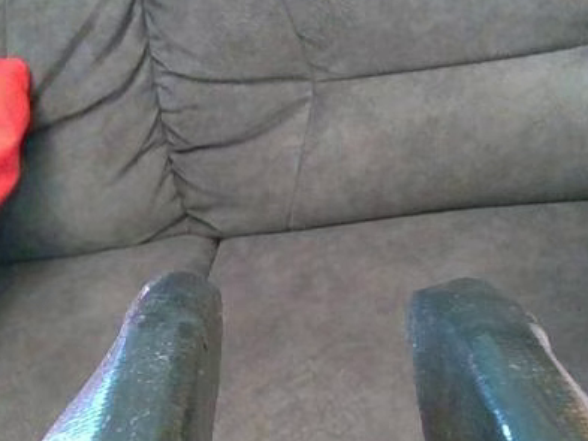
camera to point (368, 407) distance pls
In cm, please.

38.2 cm

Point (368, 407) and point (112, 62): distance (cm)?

37.0 cm

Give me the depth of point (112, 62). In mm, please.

542 mm

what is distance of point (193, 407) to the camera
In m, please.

0.064 m

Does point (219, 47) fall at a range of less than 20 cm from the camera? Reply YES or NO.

NO

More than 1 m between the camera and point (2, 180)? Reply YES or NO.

NO

